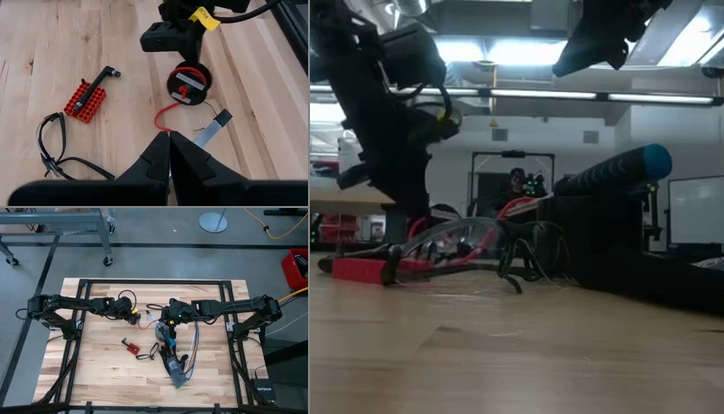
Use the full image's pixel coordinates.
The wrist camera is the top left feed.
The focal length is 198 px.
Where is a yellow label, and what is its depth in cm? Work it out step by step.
Pixel: (202, 16)
Edge pixels: (194, 11), (214, 28)
Size in pixels = √((214 - 194)² + (28 - 11)²) = 26 px
Real size ≈ 3.2 cm
Depth = focal length × real size / size in pixels = 198 × 3.2 / 26 = 24.4 cm
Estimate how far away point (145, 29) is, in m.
0.43
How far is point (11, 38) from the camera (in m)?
0.40
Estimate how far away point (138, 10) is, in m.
0.46
